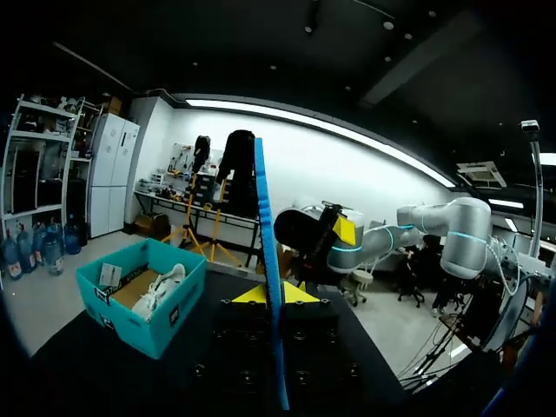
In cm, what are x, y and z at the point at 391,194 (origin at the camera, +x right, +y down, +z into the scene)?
(229.9, -37.5, 314.8)

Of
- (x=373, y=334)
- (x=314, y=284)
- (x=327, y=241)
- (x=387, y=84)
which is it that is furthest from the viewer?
(x=387, y=84)

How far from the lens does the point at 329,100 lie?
103.40 inches

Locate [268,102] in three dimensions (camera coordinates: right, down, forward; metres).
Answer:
(-0.124, -1.818, 2.619)

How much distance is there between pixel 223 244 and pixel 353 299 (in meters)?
2.388

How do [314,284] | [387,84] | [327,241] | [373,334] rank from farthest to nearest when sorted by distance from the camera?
[387,84]
[373,334]
[327,241]
[314,284]

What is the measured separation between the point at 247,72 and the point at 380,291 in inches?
177.47

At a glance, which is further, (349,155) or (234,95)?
(349,155)

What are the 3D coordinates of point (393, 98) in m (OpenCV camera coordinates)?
(2.002, -1.949, 2.193)

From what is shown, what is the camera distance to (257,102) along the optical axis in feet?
8.602

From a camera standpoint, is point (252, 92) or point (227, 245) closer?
point (252, 92)

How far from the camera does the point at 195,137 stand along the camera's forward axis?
3062 mm

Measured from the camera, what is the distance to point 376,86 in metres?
1.772

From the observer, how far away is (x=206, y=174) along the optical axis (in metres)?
2.684

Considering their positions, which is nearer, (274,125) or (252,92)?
(252,92)

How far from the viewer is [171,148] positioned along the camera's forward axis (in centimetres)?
307.3

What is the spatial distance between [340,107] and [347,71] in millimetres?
703

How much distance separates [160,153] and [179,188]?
0.945m

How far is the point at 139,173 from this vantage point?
2569mm

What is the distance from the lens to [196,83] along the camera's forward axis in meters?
2.543

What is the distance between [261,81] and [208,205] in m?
2.301

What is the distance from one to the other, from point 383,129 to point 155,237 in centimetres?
454.0

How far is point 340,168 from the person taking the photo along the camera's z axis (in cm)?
310.1
